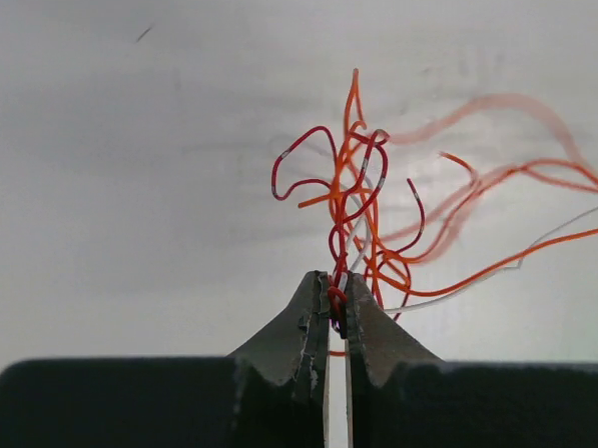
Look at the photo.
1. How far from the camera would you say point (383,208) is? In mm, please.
235
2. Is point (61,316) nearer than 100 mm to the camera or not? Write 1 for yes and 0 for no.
0
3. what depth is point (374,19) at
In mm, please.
213
